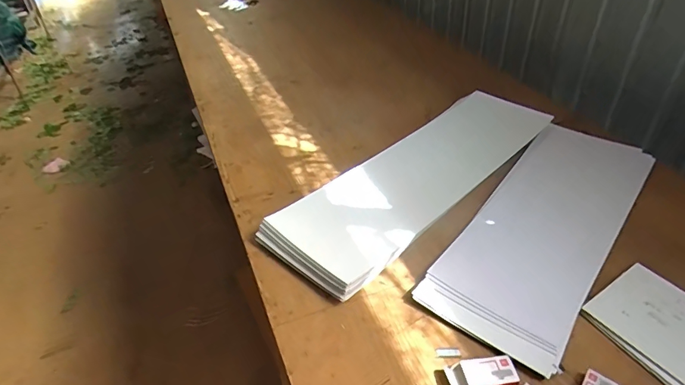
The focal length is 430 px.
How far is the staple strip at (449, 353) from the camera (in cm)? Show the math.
Edge pixels: (435, 352), (461, 352)
Real span ≈ 3.5 cm
Span in pixels = 461 − 435 = 26 px
Depth = focal length × real span / span in pixels = 430 × 3.5 / 26 = 57.9 cm
